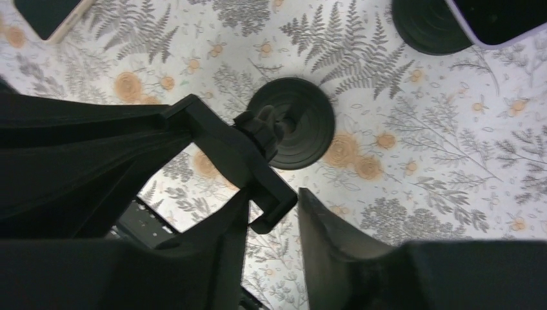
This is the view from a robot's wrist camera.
- Quick sanity check: the surface at (57, 192) more than 20 cm out from the camera?
- no
- depth of the surface at (511, 210)
Tell me briefly.
- Depth: 33.1 cm.
- Please estimate how far the surface at (358, 209) lies from the surface at (131, 150). Tell me briefly.
- Best guess: 30.2 cm.
- Distance of the surface at (31, 90) from the lens? Tell me briefly.
- Approximately 38.9 cm.
- Is it the case that the surface at (358, 209) is closer to the camera than the surface at (44, 220)?
- no
